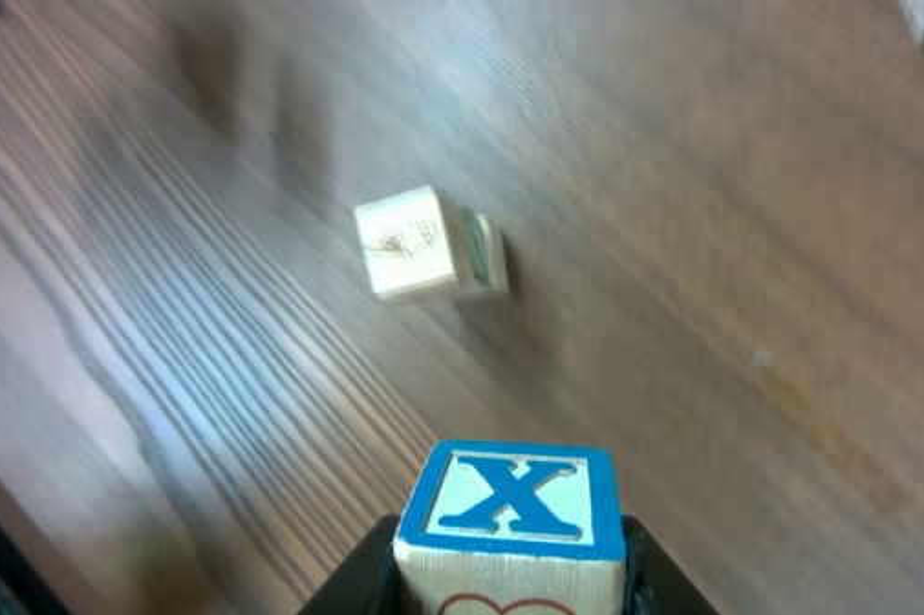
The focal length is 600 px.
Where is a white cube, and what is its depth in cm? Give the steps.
Pixel: (434, 249)
Endpoints: (428, 187), (434, 291)
Apparent size = sqrt((434 - 428)^2 + (291 - 187)^2) = 104 px
True size: about 3.4 cm
Distance = focal length * true size / apparent size = 600 * 3.4 / 104 = 19.6 cm
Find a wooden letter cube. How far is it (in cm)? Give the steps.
Pixel: (507, 548)
Endpoints: (394, 550), (624, 550)
Apparent size = 624 - 394 = 230 px
True size: about 3.0 cm
Distance = focal length * true size / apparent size = 600 * 3.0 / 230 = 7.8 cm
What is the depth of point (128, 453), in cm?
32.5
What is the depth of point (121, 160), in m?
0.325
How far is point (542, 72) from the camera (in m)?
0.279
